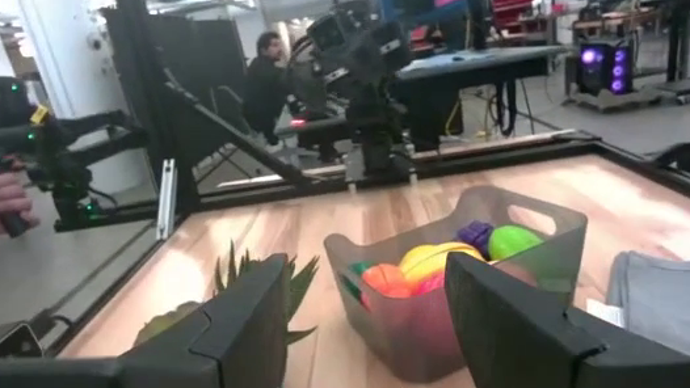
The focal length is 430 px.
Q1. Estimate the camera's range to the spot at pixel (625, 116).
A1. 4.042 m

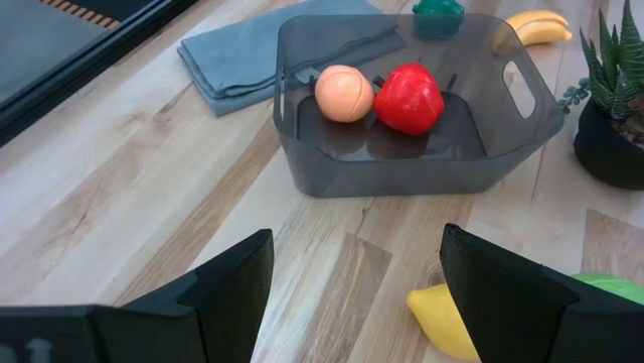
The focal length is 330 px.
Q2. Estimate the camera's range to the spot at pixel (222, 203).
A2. 0.271 m

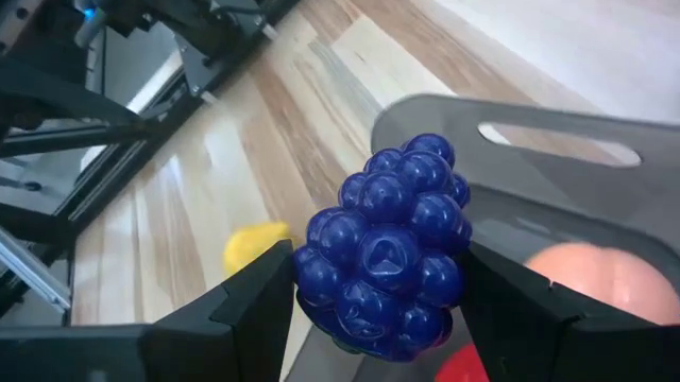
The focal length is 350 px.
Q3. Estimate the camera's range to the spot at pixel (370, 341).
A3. 0.083 m

